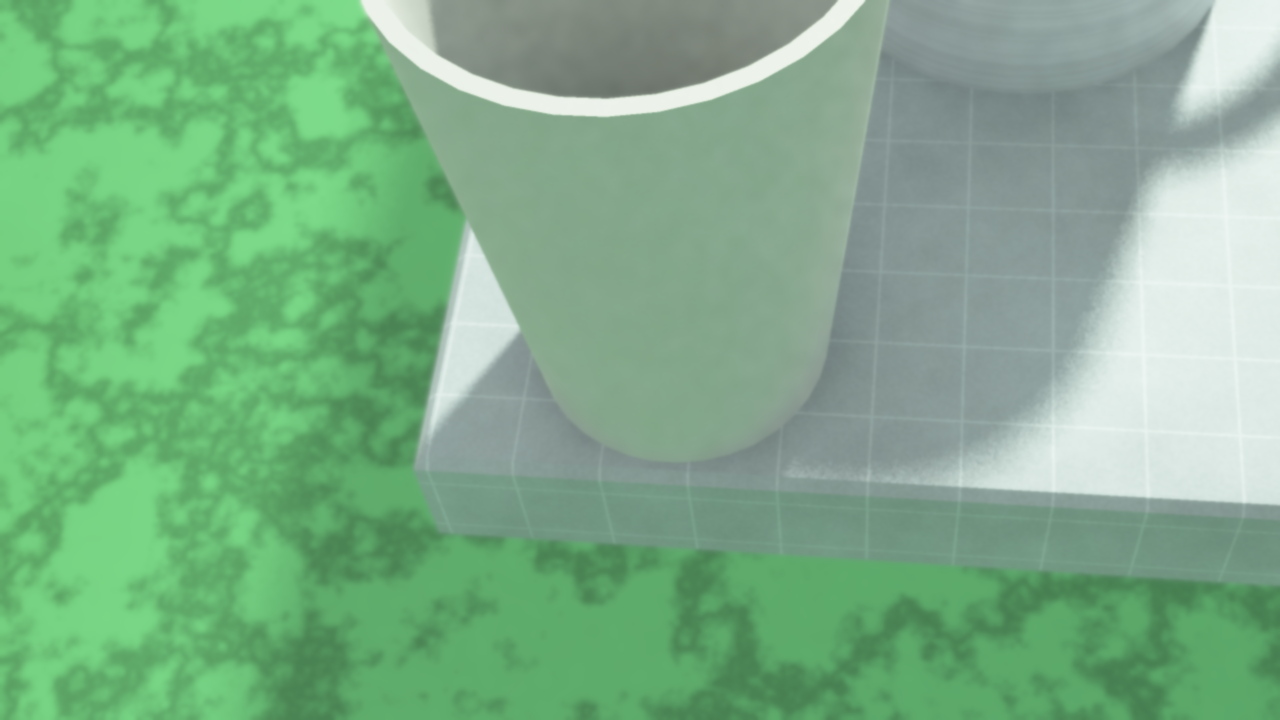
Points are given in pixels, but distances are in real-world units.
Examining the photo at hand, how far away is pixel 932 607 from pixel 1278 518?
0.83 m

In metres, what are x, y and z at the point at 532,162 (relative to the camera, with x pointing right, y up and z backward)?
(-0.015, 0.027, -0.253)

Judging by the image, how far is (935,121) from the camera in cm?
37.7

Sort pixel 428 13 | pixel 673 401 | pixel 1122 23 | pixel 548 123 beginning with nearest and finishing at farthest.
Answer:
pixel 548 123, pixel 428 13, pixel 673 401, pixel 1122 23

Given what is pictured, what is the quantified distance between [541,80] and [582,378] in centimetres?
5.4

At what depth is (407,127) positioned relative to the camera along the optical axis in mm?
1399

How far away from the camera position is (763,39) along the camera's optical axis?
0.32 meters

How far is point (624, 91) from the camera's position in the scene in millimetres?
337

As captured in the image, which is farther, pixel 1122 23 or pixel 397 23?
pixel 1122 23

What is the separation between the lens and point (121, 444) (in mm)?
1267

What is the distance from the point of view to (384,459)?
1240 mm

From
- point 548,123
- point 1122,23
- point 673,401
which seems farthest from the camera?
point 1122,23

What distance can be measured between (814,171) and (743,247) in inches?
0.62

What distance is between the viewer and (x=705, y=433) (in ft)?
1.08

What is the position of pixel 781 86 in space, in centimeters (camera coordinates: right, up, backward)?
(1.9, 3.6, -24.4)

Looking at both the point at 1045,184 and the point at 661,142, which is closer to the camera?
the point at 661,142

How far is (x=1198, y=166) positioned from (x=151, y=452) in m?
1.01

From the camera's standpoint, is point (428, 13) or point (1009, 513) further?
point (1009, 513)

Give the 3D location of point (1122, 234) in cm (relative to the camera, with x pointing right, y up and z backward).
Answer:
(9.4, 2.5, -35.8)

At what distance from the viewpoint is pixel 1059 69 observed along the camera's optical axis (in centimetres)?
37.3

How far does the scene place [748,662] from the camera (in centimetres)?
113.5

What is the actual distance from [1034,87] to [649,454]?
0.379 feet
